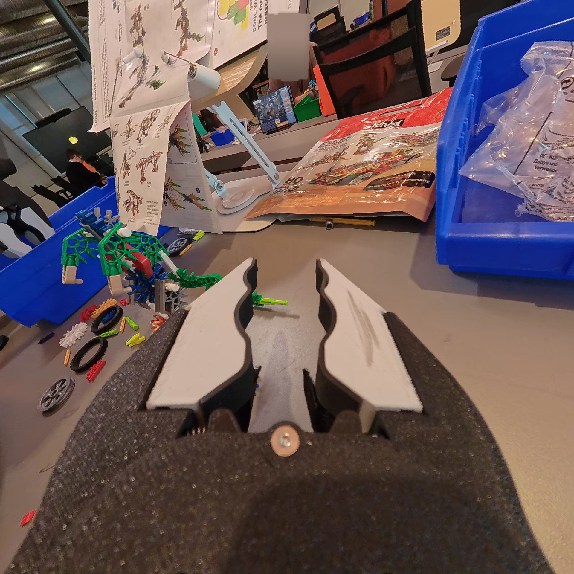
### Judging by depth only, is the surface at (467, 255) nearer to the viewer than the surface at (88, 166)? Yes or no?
yes

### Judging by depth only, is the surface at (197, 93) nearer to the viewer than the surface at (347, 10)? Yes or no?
yes

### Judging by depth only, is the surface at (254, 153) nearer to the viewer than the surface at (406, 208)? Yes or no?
no

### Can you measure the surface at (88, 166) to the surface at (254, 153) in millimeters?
4608 millimetres

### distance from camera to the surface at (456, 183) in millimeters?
170 millimetres

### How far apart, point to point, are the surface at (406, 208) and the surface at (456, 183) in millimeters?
56 millimetres

